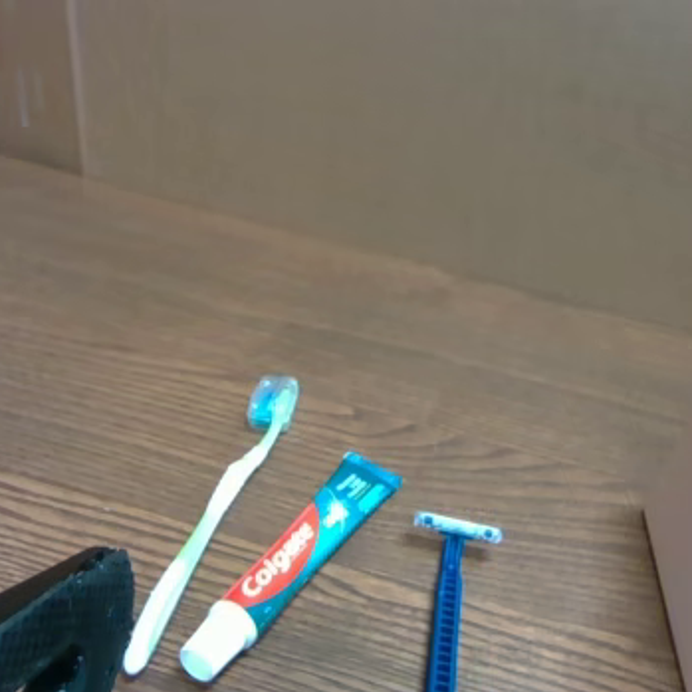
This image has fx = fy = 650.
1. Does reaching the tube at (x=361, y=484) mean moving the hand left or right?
left
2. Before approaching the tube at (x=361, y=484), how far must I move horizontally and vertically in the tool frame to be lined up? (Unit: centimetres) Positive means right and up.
-3.8, -13.5
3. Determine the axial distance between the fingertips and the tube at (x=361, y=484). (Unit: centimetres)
20.3
